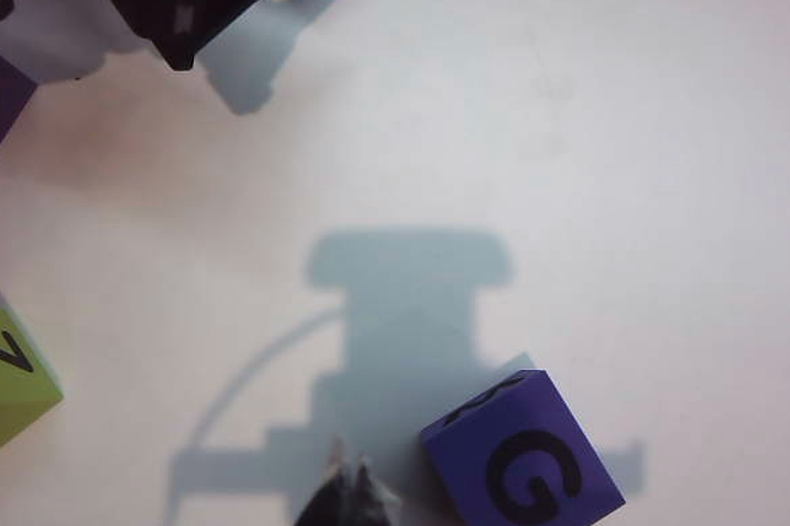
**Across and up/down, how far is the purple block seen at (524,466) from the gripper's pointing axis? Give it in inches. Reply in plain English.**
The in-plane displacement from the gripper axis to the purple block seen at (524,466) amounts to 1.9 inches to the right and 3.7 inches down.

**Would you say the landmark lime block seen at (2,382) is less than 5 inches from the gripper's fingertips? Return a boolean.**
false

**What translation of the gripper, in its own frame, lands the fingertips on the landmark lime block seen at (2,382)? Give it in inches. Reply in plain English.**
The TCP reaches the landmark lime block seen at (2,382) after a tool-frame translation of 5.9 inches to the left, 3.5 inches down and 4.2 inches forward.

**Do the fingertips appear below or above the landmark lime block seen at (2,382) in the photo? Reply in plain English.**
In the photo, the fingertips are below the landmark lime block seen at (2,382).

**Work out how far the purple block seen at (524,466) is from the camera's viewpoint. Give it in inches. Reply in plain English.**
The camera's distance to the purple block seen at (524,466) comes out to 8.3 inches.

